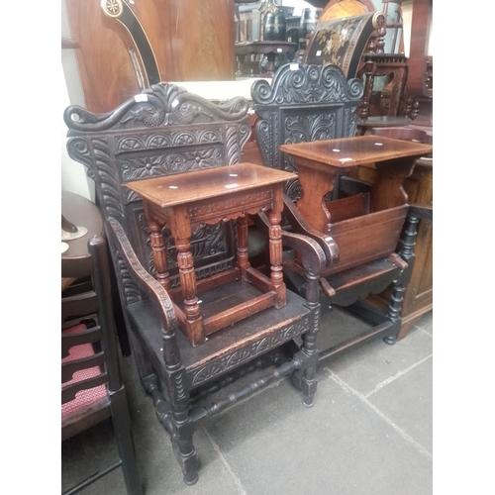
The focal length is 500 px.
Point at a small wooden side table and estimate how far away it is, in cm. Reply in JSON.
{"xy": [213, 209], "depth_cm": 133.1}
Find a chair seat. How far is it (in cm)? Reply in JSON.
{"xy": [226, 339], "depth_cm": 145.6}
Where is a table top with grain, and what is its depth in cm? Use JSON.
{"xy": [207, 184], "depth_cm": 136.0}
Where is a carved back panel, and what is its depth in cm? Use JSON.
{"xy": [154, 153], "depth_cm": 152.3}
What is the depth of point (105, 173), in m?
1.46
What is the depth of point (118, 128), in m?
1.45
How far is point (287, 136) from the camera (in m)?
1.81
